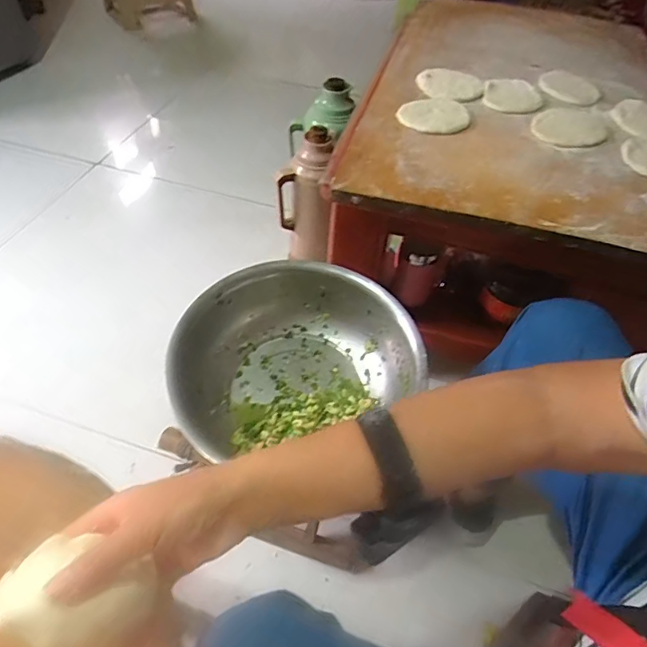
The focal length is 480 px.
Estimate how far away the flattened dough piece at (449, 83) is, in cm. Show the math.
Opposite edges: (415, 79), (483, 90)
Actual span ≈ 11.8 cm
Span in pixels = √((483 − 415)² + (90 − 79)²) = 69 px
Depth = focal length × actual span ÷ span in pixels = 480 × 11.8 ÷ 69 = 82.1 cm
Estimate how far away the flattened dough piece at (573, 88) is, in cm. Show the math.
Opposite edges: (539, 77), (599, 99)
Actual span ≈ 11.3 cm
Span in pixels = √((599 − 539)² + (99 − 77)²) = 64 px
Depth = focal length × actual span ÷ span in pixels = 480 × 11.3 ÷ 64 = 84.8 cm
